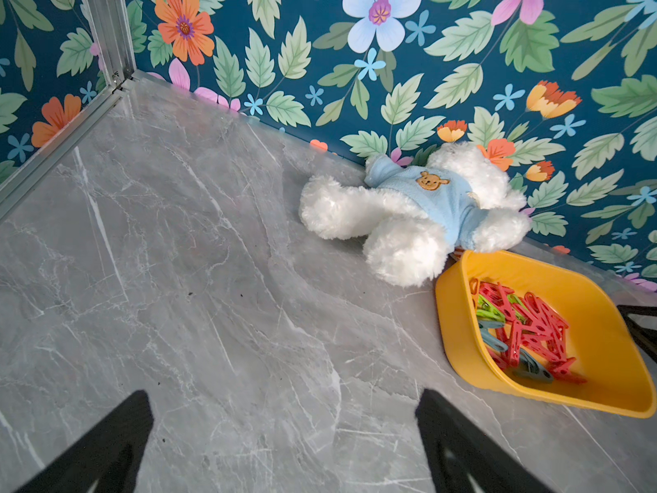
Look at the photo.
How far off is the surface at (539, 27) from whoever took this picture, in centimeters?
35.3 cm
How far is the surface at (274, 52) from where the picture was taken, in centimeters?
38.3 cm
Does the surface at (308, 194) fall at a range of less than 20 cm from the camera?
nope
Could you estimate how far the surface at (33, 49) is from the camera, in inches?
10.8 in
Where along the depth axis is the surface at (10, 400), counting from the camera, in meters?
0.186 m
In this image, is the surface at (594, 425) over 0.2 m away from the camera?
yep
